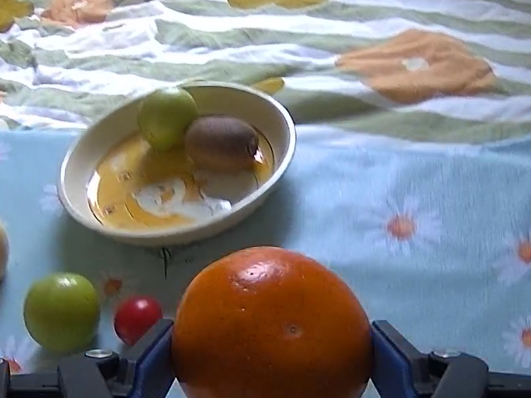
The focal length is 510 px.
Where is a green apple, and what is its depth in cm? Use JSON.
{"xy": [61, 311], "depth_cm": 29.5}
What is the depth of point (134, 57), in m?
1.03
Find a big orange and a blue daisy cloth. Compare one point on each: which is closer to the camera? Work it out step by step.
Big orange: pixel (271, 336), depth ≈ 11.5 cm
Blue daisy cloth: pixel (504, 253), depth ≈ 33.9 cm
Depths: 11.5 < 33.9
Closer to the camera: big orange
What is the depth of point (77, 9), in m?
1.28
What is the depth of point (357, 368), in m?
0.12
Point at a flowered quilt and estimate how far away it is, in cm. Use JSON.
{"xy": [410, 55], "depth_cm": 90.1}
